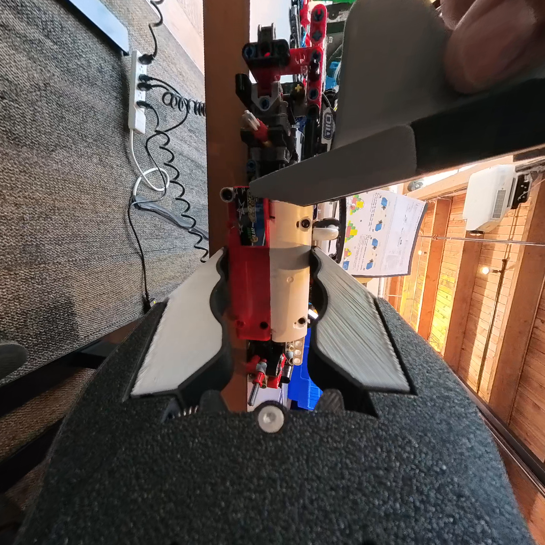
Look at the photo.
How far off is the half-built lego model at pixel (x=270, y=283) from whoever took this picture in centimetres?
13.8
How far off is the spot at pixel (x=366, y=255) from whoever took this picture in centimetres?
77.4
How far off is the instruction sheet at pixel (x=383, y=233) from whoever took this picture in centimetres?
77.4
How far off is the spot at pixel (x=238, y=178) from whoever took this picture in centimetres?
15.9
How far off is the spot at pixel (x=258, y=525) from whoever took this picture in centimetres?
3.8
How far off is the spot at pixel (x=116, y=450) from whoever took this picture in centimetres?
5.0
